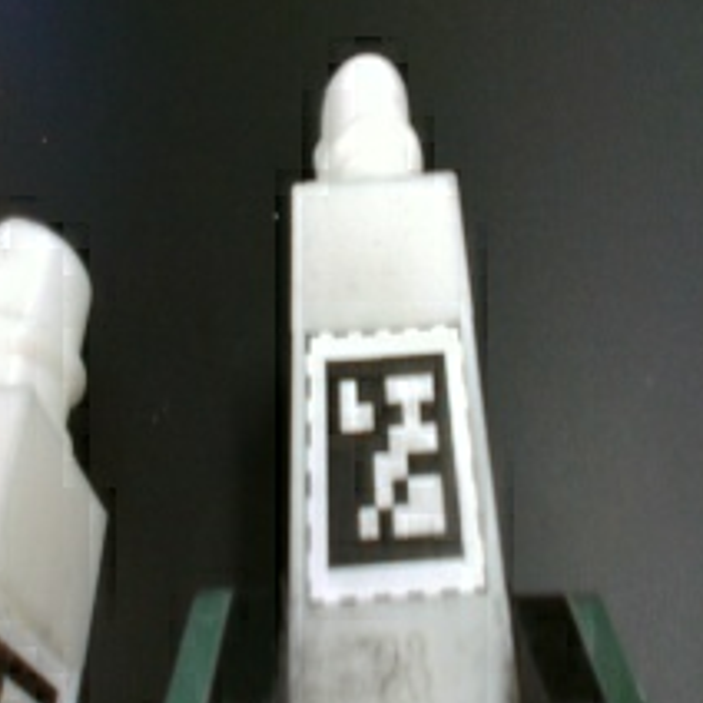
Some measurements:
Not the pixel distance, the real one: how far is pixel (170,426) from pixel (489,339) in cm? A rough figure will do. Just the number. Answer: 7
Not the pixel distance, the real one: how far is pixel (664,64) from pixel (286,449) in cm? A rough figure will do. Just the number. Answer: 12
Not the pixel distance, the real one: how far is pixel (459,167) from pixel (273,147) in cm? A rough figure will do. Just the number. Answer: 5
